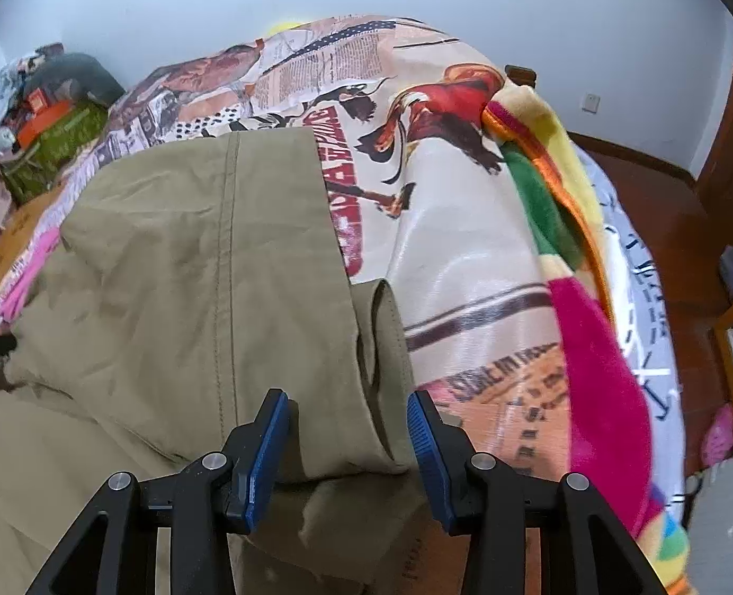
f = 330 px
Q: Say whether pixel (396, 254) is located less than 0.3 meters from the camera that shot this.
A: yes
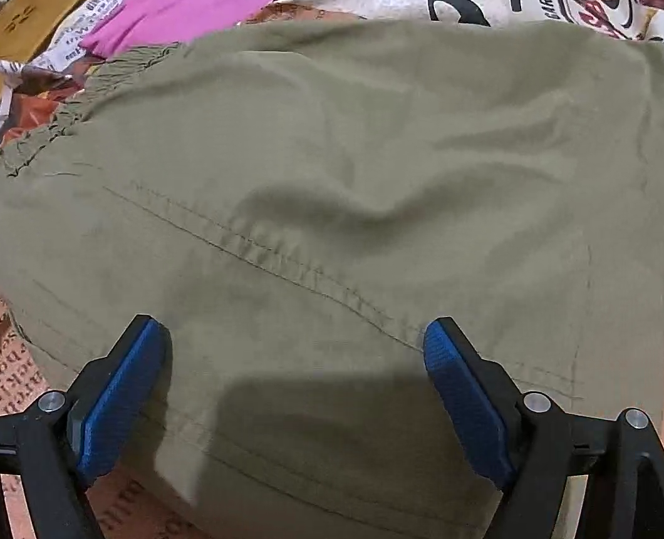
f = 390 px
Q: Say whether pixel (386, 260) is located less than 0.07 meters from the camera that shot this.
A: no
